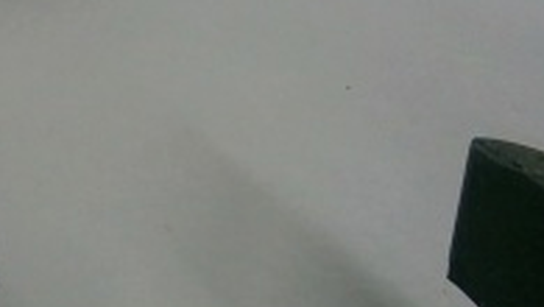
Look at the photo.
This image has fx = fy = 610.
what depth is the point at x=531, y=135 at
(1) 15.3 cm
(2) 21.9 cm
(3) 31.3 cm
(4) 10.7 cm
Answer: (1)
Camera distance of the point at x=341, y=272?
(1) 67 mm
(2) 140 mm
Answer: (2)
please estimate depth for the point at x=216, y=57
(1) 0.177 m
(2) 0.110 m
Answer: (1)
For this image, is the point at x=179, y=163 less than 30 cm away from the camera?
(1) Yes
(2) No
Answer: (1)
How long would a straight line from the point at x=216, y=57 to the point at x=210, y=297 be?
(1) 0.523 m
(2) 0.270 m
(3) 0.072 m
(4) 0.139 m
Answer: (3)
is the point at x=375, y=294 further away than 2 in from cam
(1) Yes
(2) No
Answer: (1)
